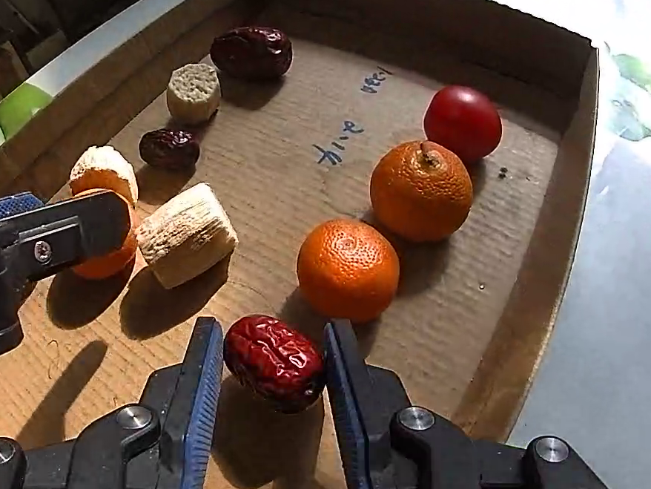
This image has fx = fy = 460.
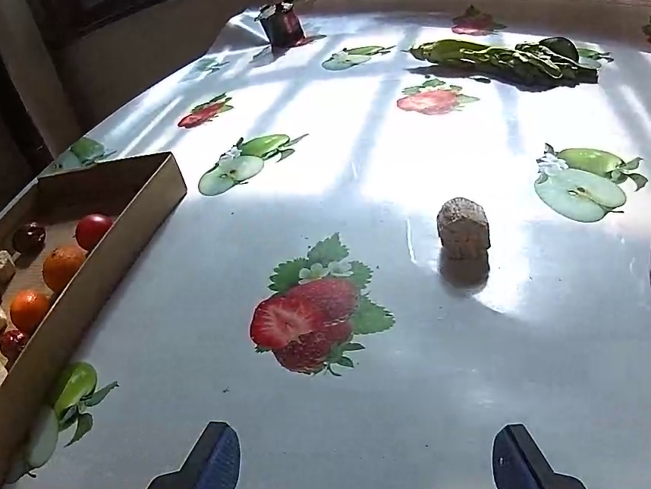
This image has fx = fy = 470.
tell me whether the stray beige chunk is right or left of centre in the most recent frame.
Right
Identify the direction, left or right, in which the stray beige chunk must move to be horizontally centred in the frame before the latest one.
Right
